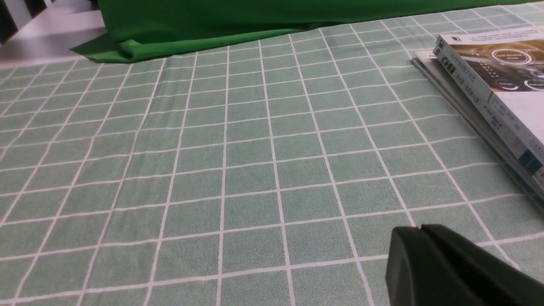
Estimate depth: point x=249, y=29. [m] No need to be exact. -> Roughly 0.62 m.
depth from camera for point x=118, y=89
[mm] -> Around 540 mm.
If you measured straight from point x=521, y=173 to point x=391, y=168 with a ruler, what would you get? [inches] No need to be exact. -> My estimate is 4 in.
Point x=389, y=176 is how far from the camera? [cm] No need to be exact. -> Estimated at 34 cm.
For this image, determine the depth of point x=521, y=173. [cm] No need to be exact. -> Roughly 31 cm.
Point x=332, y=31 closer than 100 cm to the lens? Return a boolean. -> true
